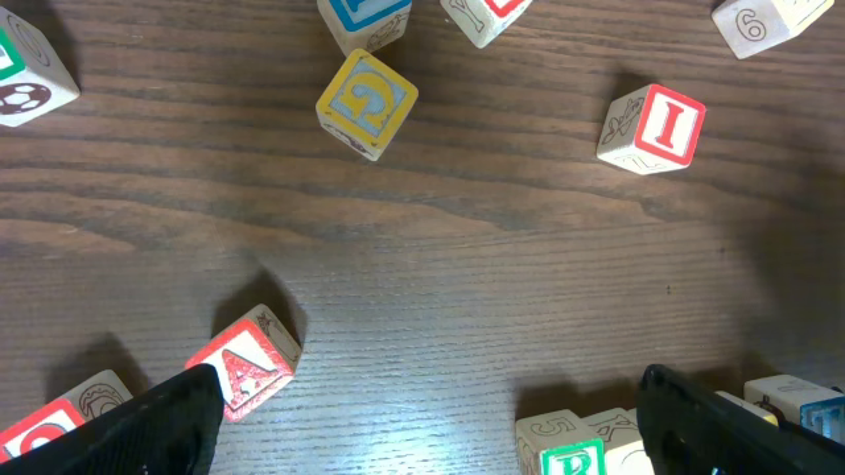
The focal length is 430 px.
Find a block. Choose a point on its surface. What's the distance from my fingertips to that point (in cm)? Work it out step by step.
Where the fingertips would meet: pixel (422, 389), depth ≈ 9.5 cm
Block: pixel (367, 99), depth ≈ 16.6 cm
Ahead = object depth − fingertip depth = 16.6 − 9.5 = 7.1 cm
Right of the fingertips ≈ -2.2 cm
Down from the fingertips ≈ -8.7 cm
Total distance = √(ahead² + right² + down²) = √(7.1² + (-2.2)² + (-8.7)²) = 11.4 cm
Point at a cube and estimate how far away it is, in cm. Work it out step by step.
Location: (254, 351)
Edges: (222, 331), (273, 394)
Apparent size = √((273 − 222)² + (394 − 331)²) = 81 px
Physical size ≈ 3.1 cm
Distance from the camera = focal length × physical size / apparent size = 430 × 3.1 / 81 = 16.5 cm
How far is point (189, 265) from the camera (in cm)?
18.6
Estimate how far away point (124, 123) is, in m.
0.180
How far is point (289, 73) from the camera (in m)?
0.190
